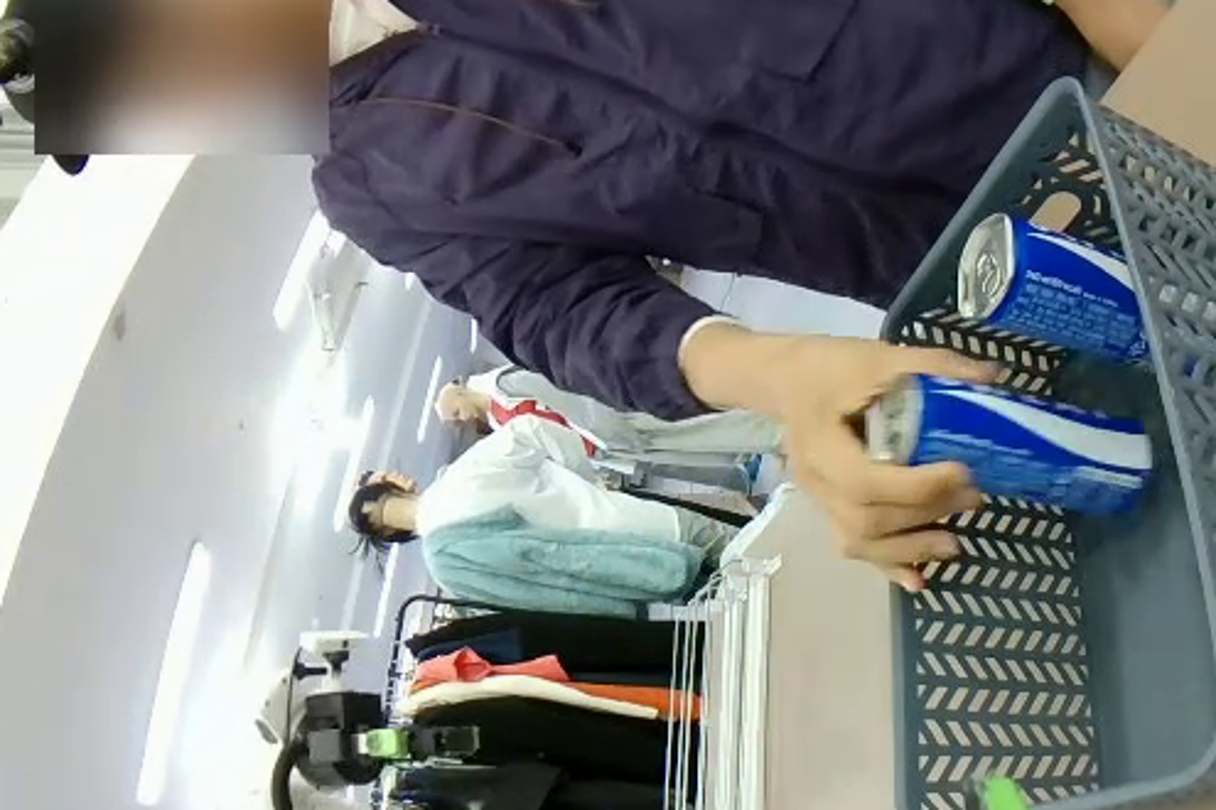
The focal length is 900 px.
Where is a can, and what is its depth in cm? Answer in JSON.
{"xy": [1028, 445], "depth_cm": 45.8}
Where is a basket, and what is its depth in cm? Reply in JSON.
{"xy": [1060, 690], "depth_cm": 51.6}
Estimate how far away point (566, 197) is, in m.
0.653
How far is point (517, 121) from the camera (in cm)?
62.0
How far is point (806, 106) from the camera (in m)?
0.615
